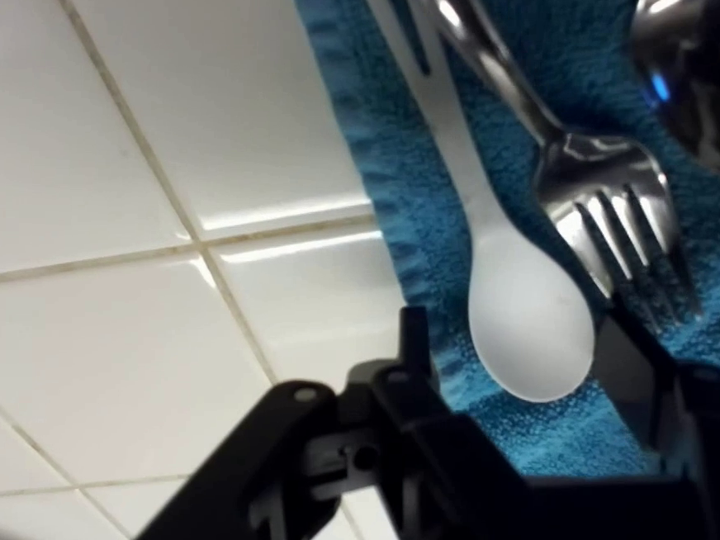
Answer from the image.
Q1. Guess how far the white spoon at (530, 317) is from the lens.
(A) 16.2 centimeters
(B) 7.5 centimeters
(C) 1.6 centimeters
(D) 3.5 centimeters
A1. A

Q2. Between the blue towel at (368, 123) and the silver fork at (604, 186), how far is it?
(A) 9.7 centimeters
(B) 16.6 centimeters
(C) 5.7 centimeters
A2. C

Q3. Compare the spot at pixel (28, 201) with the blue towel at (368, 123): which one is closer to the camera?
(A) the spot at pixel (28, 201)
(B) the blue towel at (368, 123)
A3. B

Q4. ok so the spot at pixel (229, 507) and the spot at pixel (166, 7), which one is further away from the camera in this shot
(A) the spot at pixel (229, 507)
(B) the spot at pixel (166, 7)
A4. B

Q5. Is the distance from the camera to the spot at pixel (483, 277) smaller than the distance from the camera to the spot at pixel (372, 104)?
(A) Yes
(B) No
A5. B

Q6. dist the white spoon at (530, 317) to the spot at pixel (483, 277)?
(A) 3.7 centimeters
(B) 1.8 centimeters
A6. B

